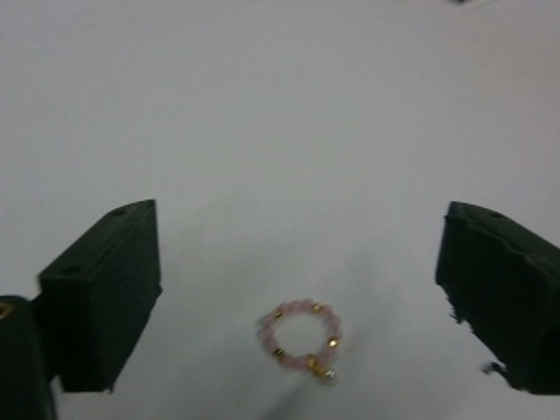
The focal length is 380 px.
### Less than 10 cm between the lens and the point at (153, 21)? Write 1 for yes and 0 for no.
0

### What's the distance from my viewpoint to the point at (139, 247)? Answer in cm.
9 cm

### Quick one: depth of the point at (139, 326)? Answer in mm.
84 mm

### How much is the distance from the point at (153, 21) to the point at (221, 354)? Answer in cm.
22 cm

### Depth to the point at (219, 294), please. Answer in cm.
14 cm

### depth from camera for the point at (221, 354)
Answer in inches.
5 in

